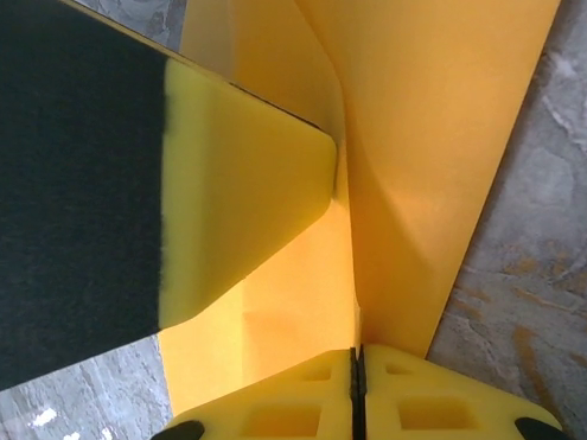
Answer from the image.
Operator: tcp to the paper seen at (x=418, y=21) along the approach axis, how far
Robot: 0.015 m
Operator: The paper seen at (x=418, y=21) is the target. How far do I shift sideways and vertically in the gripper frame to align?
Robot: right by 0.010 m; up by 0.065 m
